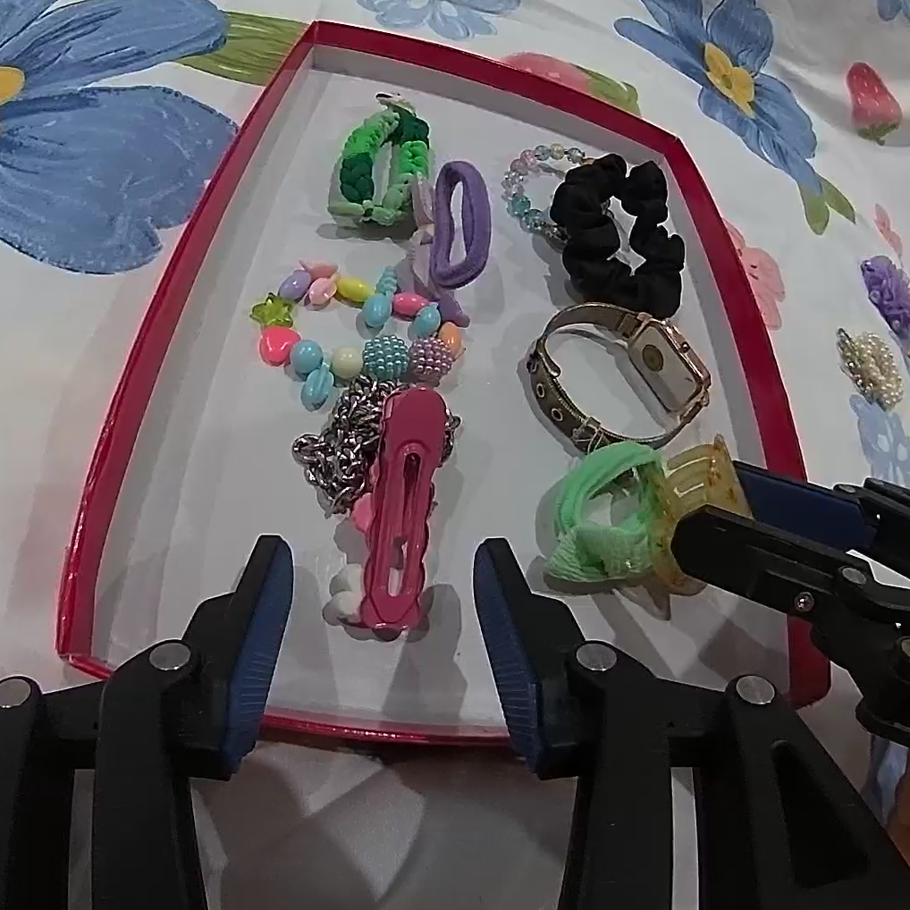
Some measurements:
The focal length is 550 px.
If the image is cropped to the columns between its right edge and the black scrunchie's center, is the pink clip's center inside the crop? No.
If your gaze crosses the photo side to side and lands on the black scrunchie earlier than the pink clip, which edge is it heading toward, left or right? Left.
